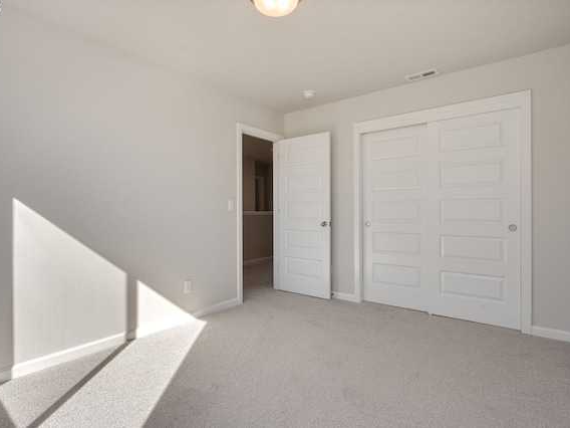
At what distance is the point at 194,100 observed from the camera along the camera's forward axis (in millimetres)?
3366

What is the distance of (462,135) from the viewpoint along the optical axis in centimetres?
331

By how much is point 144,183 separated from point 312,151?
2151 millimetres

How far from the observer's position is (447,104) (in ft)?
11.1

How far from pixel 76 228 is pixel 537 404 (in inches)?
129

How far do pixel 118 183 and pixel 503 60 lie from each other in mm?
3692

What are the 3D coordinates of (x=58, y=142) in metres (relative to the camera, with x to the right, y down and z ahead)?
(-1.70, -0.54, 2.36)

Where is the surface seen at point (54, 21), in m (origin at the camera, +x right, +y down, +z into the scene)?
(-1.70, -1.42, 2.32)

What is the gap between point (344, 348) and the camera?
264cm

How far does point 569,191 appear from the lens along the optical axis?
2816mm

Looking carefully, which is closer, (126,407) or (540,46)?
(126,407)

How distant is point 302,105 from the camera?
429 centimetres

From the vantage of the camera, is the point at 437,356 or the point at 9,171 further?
the point at 437,356

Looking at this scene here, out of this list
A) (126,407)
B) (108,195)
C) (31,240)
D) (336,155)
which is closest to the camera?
(126,407)

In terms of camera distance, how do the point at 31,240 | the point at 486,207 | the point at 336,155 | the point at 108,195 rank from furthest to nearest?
the point at 336,155, the point at 486,207, the point at 108,195, the point at 31,240

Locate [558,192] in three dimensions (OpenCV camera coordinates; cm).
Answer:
(238, -19, 286)

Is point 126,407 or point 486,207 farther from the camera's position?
point 486,207

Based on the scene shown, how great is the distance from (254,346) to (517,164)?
9.49 feet

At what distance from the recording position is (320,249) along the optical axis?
4136 millimetres

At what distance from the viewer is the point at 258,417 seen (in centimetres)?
174

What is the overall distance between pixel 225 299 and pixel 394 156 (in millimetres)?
2592

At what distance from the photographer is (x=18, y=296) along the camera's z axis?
7.07 feet

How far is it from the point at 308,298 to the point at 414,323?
1.32 m
